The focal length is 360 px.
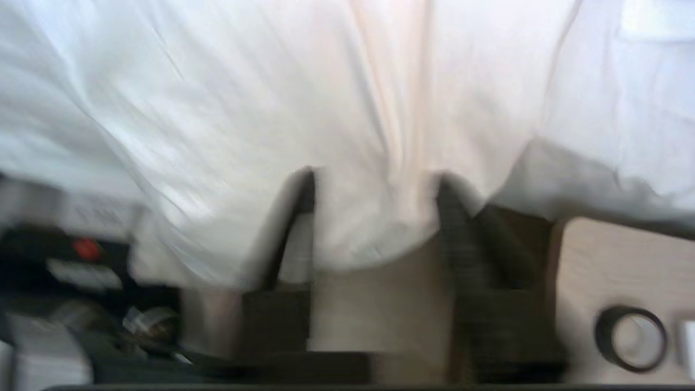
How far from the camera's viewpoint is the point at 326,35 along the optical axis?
0.230 meters

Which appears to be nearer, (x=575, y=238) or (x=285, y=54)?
(x=285, y=54)

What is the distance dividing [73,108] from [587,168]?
19.00 inches

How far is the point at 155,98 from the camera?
0.846 ft

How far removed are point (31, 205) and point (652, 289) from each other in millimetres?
843

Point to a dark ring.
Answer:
[630, 337]

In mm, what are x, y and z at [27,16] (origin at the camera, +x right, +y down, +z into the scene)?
(-238, -133, 273)

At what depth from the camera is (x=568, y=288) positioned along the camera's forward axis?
0.335 m

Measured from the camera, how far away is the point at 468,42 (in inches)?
9.39

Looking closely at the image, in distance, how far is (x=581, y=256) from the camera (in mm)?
341

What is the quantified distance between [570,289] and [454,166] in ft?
0.575

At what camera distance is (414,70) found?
0.800 feet

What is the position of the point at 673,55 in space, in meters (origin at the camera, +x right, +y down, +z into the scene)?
(0.259, -0.112, 0.285)

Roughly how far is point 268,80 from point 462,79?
0.130 meters

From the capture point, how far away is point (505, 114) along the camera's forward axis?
0.254 metres

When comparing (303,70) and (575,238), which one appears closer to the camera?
(303,70)

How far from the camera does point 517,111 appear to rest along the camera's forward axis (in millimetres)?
253

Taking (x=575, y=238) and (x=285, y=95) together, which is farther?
(x=575, y=238)
